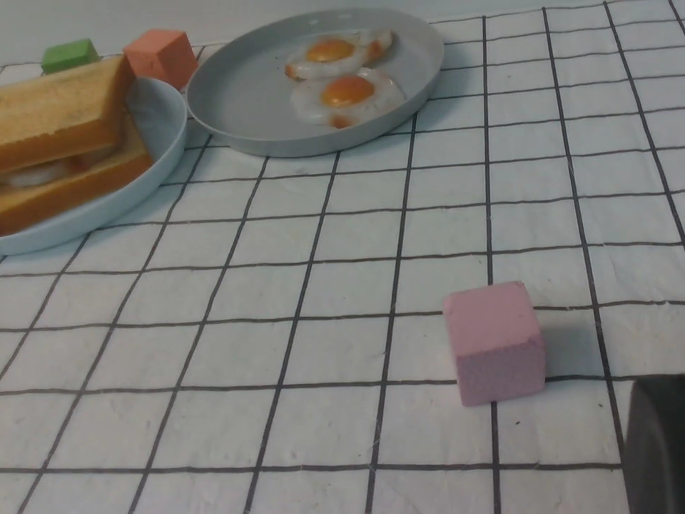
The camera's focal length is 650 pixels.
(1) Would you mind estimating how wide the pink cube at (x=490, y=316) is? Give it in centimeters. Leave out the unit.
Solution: 3.4
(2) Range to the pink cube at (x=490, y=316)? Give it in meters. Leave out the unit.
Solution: 0.258
